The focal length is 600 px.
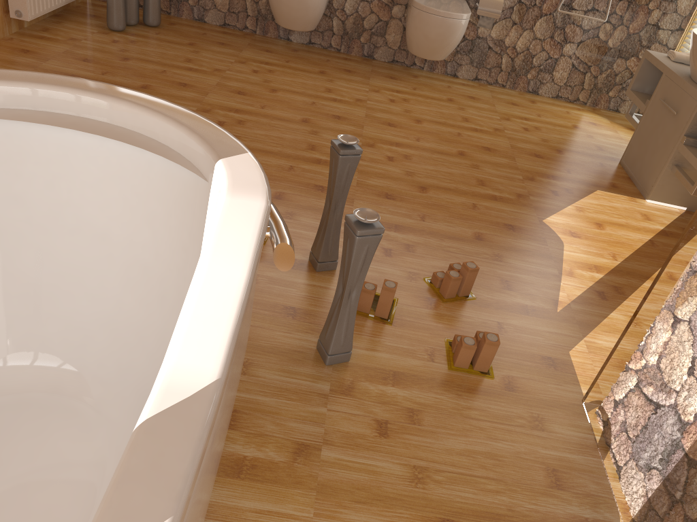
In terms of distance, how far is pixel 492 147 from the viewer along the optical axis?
3316 mm

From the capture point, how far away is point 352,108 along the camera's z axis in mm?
3397

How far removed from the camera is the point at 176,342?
830 mm

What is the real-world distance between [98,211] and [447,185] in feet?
5.93

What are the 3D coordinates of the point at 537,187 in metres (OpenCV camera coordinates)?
(0.94, -0.36, 2.99)

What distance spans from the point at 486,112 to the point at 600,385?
2.45m

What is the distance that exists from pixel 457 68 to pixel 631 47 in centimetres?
115

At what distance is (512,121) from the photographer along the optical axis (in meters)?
3.74

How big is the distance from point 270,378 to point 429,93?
8.99 feet

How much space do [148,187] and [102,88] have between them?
228mm

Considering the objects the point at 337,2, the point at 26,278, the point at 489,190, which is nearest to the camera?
the point at 26,278

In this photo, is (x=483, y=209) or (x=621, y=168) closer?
(x=483, y=209)

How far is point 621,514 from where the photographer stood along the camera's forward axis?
1.48 meters

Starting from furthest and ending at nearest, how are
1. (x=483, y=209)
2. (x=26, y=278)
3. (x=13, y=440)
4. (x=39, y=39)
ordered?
(x=39, y=39) > (x=483, y=209) > (x=26, y=278) > (x=13, y=440)

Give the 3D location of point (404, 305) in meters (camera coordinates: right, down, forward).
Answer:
(0.19, 0.15, 2.01)

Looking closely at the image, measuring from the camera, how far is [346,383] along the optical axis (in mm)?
1669

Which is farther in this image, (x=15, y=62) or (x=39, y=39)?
(x=39, y=39)

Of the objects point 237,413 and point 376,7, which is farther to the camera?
point 376,7

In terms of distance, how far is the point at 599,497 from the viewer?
1.51 metres

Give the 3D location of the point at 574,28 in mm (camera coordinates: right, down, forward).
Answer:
(1504, -1549, 4023)

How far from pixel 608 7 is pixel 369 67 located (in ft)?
5.13

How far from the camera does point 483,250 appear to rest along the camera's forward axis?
7.87 feet

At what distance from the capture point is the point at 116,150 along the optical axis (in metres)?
1.28
